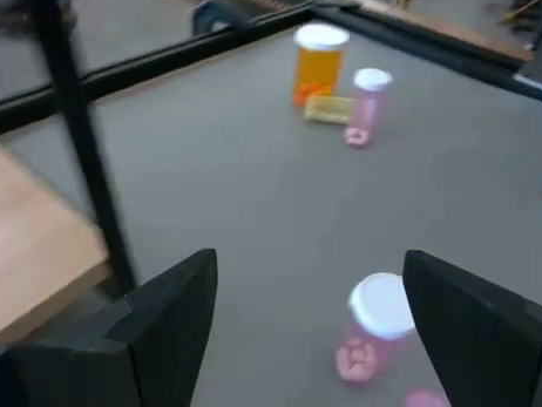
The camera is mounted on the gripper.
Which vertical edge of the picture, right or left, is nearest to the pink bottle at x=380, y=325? Right
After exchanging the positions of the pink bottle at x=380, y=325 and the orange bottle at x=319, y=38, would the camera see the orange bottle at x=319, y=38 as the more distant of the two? No
